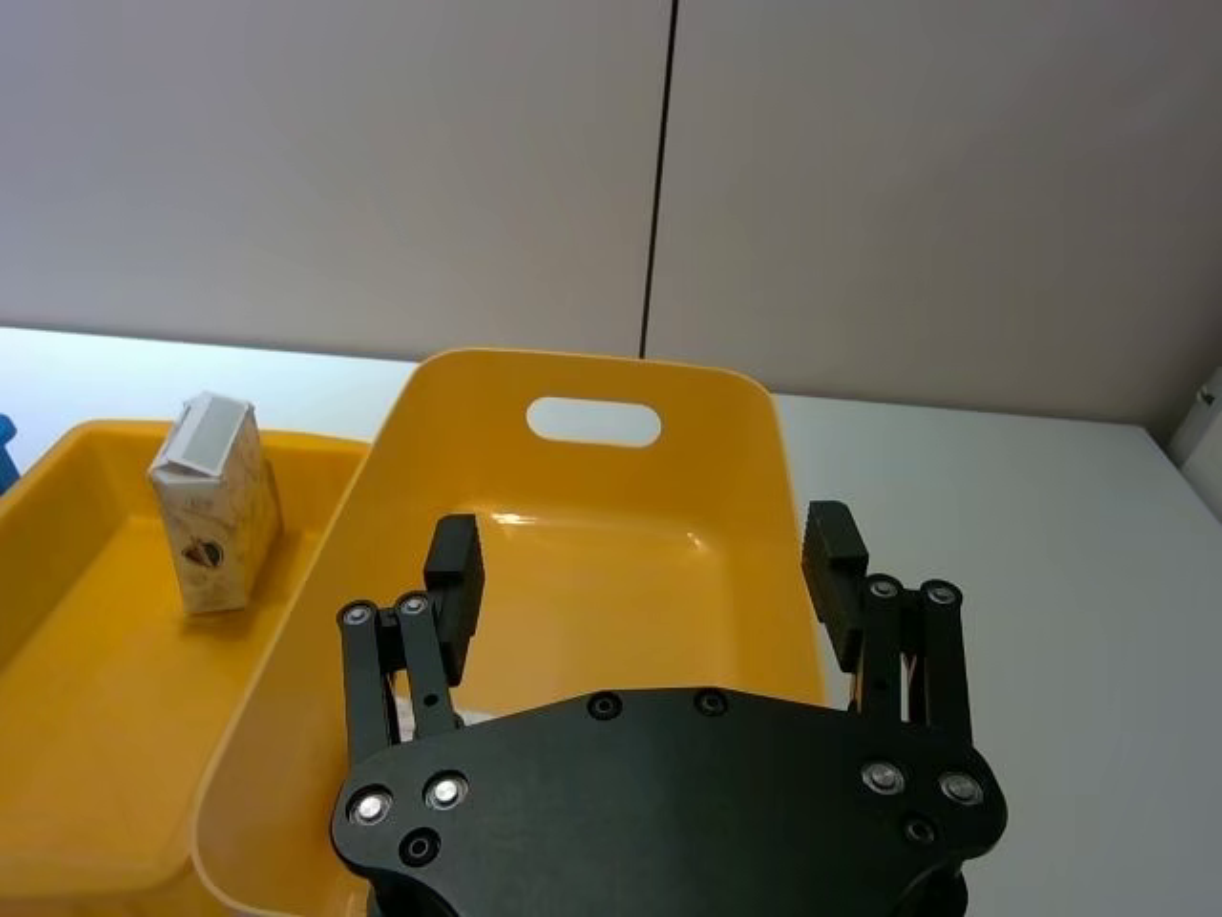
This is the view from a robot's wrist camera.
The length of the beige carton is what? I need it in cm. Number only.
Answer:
11.3
